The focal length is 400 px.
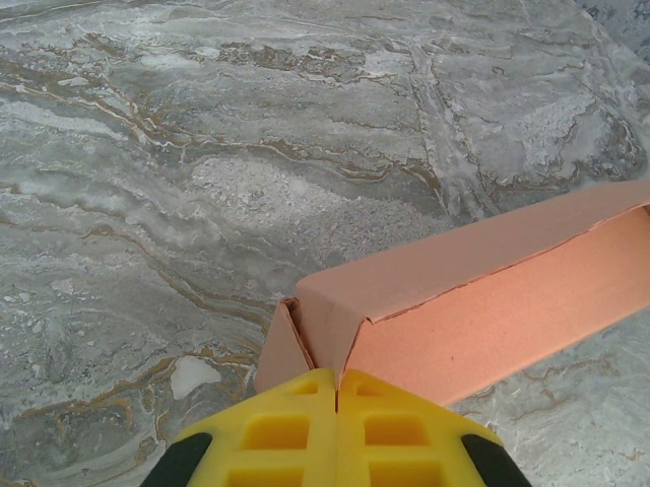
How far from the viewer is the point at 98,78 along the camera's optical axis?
0.848 feet

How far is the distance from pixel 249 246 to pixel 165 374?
3.11 inches

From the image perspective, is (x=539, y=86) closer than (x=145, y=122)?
No

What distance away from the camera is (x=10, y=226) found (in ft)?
0.648

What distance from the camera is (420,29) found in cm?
38.5

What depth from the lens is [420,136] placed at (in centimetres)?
30.6

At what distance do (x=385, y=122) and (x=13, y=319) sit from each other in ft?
0.846

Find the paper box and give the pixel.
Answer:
(477, 294)

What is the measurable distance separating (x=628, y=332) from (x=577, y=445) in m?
0.094

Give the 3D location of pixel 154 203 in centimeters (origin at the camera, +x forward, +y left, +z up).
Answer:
(22.4, 9.9, 2.3)

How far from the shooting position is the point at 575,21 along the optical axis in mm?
482

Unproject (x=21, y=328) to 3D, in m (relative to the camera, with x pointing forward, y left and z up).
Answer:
(0.177, 0.138, -0.038)

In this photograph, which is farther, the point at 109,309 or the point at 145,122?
the point at 145,122

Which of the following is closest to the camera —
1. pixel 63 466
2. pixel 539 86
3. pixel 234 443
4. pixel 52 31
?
pixel 234 443

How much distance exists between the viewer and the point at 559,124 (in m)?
0.361

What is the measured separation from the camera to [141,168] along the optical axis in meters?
0.233

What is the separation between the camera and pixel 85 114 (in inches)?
9.54
